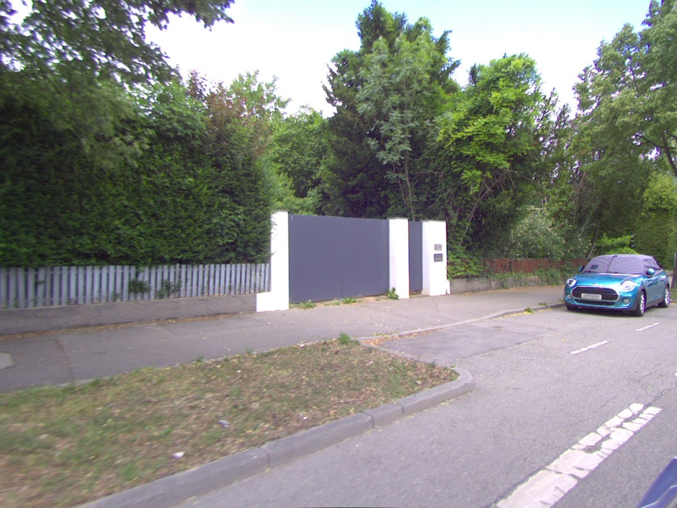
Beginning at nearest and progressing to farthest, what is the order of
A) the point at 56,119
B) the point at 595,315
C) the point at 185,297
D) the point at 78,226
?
1. the point at 56,119
2. the point at 78,226
3. the point at 185,297
4. the point at 595,315

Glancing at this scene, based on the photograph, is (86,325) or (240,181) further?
(240,181)

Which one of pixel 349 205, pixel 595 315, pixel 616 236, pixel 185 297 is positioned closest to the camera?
pixel 185 297

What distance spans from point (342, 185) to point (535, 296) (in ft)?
24.0

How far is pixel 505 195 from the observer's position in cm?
1239

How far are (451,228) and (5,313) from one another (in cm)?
1110

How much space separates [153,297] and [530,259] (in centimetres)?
1364

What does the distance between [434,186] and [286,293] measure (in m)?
6.65

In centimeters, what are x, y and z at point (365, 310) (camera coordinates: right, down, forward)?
(60, 119, 926)

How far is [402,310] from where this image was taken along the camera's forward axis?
373 inches

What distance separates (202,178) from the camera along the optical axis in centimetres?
771

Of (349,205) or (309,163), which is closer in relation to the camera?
(349,205)

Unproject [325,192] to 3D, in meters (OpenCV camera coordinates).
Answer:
(-0.55, -2.57, 18.24)

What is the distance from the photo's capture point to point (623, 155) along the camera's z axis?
15.7m

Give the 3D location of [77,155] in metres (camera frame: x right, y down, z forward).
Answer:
(-3.96, -1.44, 6.48)

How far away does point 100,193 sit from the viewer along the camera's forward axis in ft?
22.2

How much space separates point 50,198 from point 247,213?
10.4 ft

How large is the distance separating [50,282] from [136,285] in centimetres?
124

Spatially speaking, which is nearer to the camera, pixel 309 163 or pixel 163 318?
pixel 163 318

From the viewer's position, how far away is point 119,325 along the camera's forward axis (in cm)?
693

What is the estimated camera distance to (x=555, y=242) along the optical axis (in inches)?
697

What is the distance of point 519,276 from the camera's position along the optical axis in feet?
50.1

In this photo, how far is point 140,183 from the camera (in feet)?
24.0
